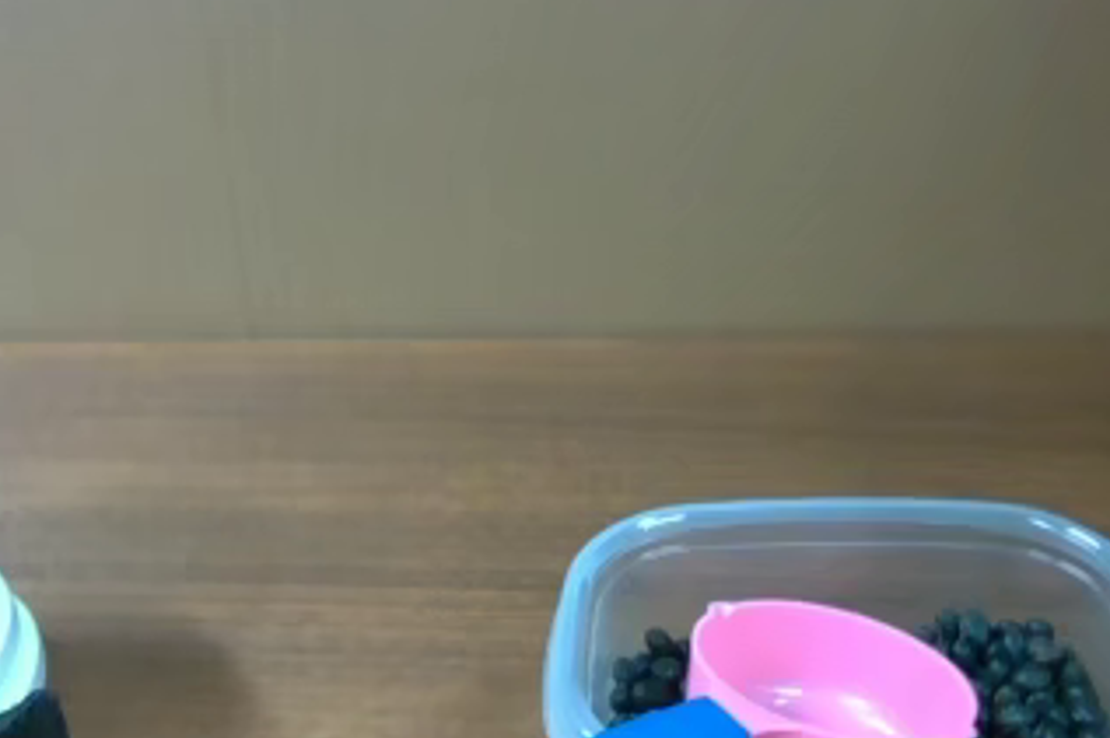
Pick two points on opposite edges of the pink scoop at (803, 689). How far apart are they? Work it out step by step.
Actual size: about 7.6 cm
Edges: (688, 689), (971, 689)
Size in pixels = 971 - 688 = 283 px
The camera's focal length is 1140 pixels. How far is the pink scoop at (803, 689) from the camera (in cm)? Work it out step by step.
Depth = focal length * actual size / size in pixels = 1140 * 7.6 / 283 = 30.6 cm
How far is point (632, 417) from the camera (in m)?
0.554
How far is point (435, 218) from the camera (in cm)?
62.0
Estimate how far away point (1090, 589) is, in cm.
32.2
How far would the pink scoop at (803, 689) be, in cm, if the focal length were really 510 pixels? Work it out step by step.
Depth = focal length * actual size / size in pixels = 510 * 7.6 / 283 = 13.7 cm
